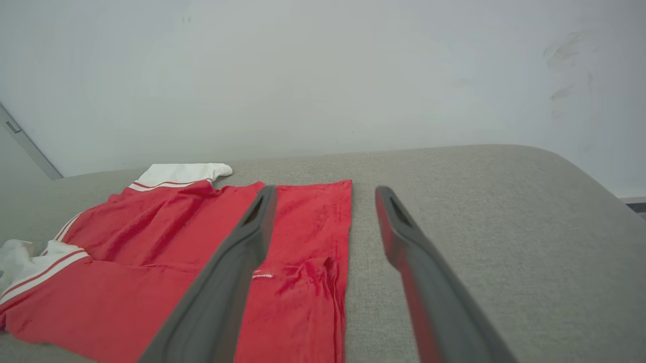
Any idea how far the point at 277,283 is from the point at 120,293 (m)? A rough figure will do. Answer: 0.17 m
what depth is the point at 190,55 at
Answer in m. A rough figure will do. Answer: 0.53 m
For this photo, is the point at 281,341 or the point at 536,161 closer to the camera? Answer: The point at 281,341
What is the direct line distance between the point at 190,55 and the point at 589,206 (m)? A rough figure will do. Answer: 0.72 m
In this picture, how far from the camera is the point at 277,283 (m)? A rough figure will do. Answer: 0.23 m
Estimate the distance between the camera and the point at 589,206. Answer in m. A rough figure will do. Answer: 0.28 m
